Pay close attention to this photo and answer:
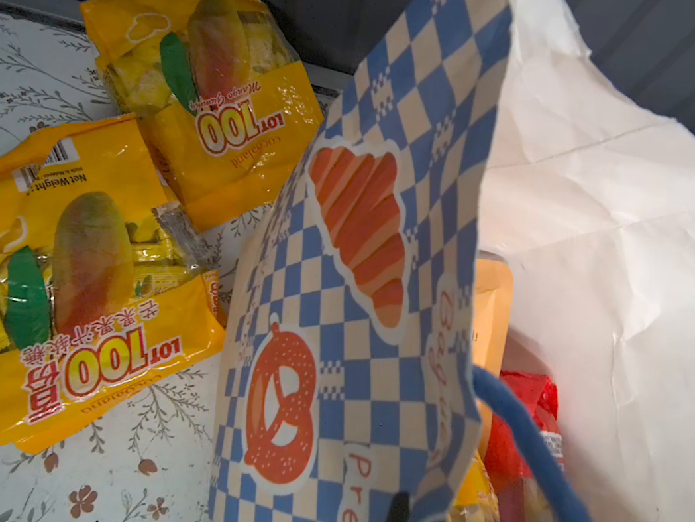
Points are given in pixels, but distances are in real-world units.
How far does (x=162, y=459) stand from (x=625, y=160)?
329 mm

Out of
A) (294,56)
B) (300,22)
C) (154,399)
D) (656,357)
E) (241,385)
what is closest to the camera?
(241,385)

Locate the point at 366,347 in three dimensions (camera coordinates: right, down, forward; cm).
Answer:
(0.6, 2.2, 12.0)

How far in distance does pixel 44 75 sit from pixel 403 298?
16.30 inches

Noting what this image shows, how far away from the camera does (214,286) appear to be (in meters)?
0.305

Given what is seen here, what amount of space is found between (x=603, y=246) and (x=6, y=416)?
1.066ft

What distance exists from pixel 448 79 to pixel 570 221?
141 mm

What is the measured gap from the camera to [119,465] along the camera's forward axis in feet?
1.063

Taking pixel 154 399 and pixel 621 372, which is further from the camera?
pixel 154 399

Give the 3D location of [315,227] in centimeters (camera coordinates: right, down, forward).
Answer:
(-0.9, -1.0, 14.8)

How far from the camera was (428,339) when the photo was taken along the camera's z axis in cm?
9.5

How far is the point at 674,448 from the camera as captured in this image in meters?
0.198

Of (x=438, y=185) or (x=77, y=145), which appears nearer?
(x=438, y=185)

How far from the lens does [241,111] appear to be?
1.199ft

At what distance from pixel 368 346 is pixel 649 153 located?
0.124m

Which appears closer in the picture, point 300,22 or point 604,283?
point 604,283

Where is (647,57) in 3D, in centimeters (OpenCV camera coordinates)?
(27.3, -17.3, 37.0)

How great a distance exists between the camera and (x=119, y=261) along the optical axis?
30.4 centimetres

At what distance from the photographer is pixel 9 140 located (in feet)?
1.248

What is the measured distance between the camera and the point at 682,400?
0.196 metres

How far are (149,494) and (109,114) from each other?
276mm

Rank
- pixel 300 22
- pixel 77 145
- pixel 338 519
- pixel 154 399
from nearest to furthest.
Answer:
pixel 338 519
pixel 77 145
pixel 154 399
pixel 300 22

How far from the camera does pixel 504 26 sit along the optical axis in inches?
3.24
